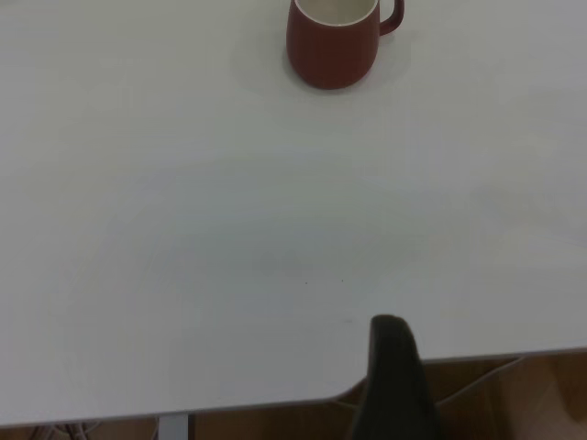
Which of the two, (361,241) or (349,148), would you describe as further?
(349,148)

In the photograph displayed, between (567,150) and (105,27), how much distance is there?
0.49m

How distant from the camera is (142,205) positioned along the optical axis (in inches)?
20.25

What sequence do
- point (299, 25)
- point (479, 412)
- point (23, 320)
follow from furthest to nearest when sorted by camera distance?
point (479, 412), point (299, 25), point (23, 320)

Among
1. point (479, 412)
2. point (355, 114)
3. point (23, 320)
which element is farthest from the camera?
point (479, 412)

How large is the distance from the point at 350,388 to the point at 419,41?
0.37 meters

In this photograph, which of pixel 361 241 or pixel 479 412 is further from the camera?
pixel 479 412

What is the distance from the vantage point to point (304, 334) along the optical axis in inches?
18.35

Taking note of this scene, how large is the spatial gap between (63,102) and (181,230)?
7.44 inches

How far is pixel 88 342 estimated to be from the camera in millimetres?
460

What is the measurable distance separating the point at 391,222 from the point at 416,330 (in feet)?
0.33

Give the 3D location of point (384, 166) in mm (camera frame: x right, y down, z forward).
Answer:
(81, -58, 537)

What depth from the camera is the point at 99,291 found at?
479 mm

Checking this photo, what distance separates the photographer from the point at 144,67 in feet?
1.91

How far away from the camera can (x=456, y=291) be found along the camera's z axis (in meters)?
0.48

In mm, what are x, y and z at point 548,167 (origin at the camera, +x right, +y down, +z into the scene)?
(237, -57, 539)

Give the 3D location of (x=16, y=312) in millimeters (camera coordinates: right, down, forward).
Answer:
(-234, 71, 470)

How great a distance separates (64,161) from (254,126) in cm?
18.2

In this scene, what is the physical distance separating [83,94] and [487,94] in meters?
0.41

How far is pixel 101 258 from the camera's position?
1.614 feet

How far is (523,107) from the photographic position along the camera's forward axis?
569 mm

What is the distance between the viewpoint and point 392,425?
0.272ft
